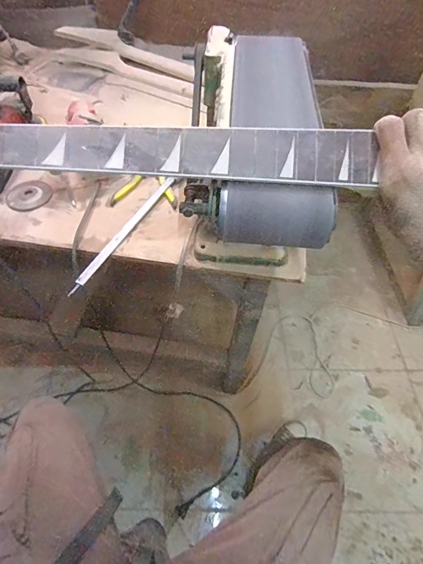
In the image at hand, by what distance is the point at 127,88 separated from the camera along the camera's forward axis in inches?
38.01

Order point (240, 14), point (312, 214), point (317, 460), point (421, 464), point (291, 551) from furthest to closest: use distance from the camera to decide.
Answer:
point (421, 464)
point (240, 14)
point (317, 460)
point (291, 551)
point (312, 214)

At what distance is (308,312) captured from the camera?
141.1cm

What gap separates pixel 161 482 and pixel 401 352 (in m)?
0.898

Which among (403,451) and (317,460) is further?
(403,451)

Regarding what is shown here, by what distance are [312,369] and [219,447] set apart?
0.406 meters

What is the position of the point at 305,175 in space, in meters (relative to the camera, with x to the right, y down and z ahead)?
(0.089, -0.102, 0.351)

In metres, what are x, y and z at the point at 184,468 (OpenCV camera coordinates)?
(-0.083, 0.549, 1.118)

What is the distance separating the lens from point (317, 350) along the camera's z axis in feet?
4.363

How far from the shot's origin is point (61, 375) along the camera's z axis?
1.194 metres

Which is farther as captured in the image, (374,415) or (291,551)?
(374,415)

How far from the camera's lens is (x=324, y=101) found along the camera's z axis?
1.115m

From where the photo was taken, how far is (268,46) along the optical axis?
0.537 m

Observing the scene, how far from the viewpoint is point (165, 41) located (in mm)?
1075

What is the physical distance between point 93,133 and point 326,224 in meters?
0.244

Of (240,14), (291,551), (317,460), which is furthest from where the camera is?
(240,14)

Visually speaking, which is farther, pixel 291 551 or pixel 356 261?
pixel 356 261

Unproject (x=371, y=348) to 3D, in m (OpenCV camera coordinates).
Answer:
(0.552, 0.226, 1.326)

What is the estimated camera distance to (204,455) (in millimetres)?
1141

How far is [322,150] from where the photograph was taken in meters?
0.352

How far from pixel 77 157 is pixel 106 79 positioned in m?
0.805

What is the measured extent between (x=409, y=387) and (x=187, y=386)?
736mm

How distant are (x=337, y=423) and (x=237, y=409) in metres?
0.312
